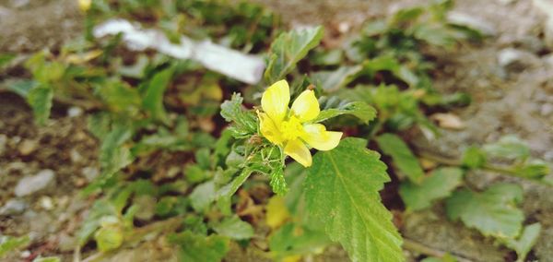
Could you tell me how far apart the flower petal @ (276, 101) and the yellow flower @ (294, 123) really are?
7 millimeters
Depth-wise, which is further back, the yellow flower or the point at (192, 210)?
The point at (192, 210)
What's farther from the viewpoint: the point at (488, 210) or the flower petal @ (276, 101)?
The point at (488, 210)
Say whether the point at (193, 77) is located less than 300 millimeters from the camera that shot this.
Yes
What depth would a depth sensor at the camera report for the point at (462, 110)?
238 millimeters
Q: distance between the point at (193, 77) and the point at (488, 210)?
105 millimeters
